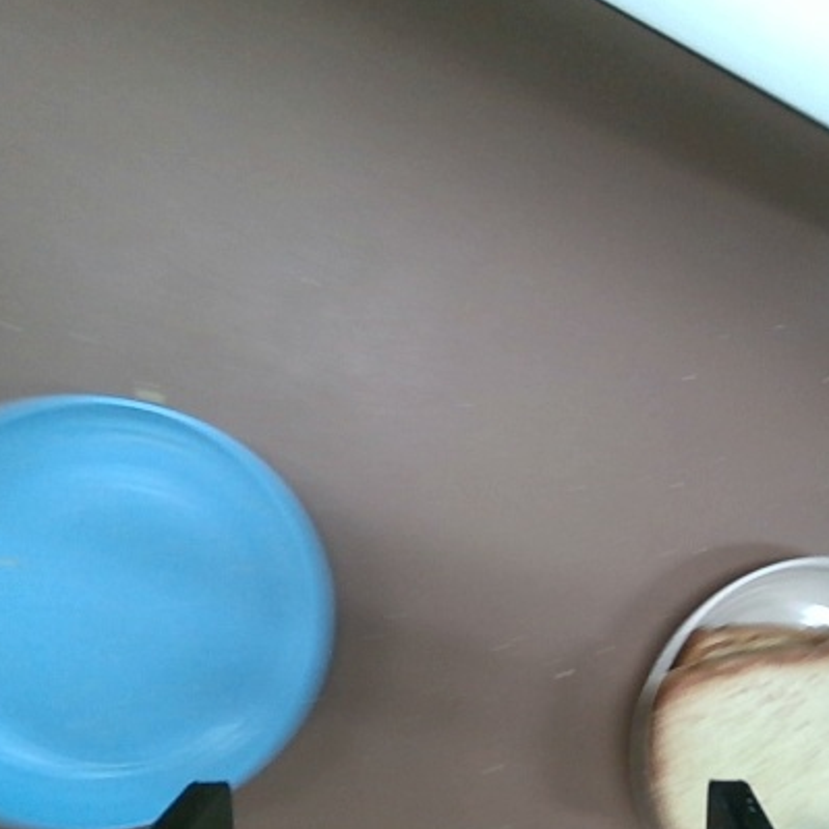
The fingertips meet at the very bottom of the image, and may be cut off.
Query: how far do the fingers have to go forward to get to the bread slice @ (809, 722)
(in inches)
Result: Around 10.7 inches.
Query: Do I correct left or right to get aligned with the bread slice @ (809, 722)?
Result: Right.
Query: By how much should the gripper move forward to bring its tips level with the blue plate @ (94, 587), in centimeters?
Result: Around 20.8 centimeters.
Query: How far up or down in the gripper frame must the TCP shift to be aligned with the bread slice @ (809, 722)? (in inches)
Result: Down by 3.4 inches.
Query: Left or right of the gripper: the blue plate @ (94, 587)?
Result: Left.
